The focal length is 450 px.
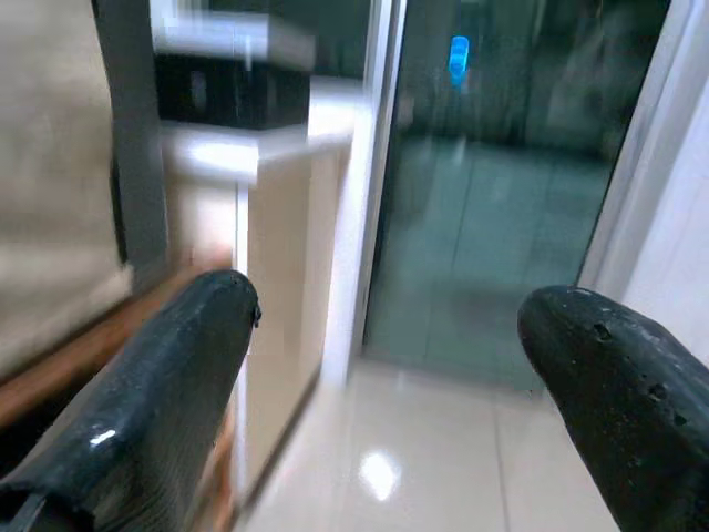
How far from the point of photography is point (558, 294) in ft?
0.289

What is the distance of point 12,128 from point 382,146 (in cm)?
90.8

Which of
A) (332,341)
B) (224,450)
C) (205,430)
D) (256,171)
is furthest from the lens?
(332,341)

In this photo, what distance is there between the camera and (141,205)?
0.489m

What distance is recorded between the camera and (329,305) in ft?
4.043

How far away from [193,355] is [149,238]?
0.498 metres

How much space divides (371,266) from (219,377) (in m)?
1.199

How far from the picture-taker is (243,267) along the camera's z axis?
2.295 feet

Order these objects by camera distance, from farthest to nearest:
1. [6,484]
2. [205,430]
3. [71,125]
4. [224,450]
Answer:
1. [224,450]
2. [71,125]
3. [205,430]
4. [6,484]

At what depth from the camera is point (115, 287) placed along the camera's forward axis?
18.43 inches

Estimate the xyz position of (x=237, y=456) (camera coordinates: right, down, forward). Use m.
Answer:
(-0.226, 0.378, 0.848)

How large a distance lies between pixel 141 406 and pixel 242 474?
0.940 m

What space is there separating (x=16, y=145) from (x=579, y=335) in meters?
0.401

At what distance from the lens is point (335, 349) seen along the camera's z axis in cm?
128.3

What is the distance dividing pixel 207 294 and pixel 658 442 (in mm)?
75

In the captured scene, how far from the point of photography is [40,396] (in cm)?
39.9

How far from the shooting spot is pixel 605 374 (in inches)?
2.84

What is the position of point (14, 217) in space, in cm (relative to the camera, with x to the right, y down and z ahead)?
(-26.6, -3.2, 34.4)

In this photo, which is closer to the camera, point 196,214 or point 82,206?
point 82,206

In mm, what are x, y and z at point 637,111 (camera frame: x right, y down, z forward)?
(674, -353, 1054)

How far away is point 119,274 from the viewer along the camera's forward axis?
0.469 meters

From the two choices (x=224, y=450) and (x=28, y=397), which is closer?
(x=28, y=397)

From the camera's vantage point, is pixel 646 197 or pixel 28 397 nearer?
pixel 28 397
